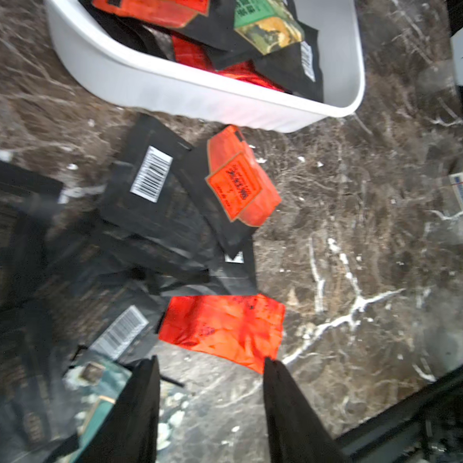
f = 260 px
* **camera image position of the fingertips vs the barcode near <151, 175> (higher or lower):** lower
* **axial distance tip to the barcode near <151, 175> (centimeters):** 10.2
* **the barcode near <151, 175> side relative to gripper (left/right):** left
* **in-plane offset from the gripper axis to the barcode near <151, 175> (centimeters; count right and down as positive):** [-4.4, -3.8]
